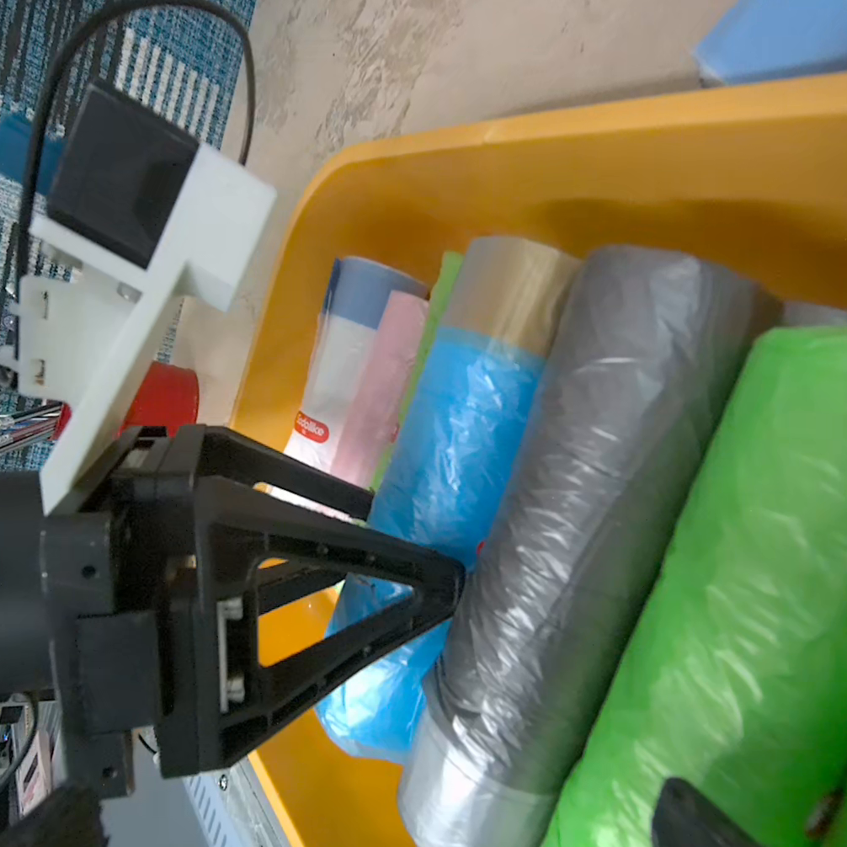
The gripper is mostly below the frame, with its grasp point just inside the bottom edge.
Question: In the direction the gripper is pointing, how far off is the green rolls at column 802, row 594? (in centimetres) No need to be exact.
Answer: 2

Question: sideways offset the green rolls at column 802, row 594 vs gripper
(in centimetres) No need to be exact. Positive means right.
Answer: +7

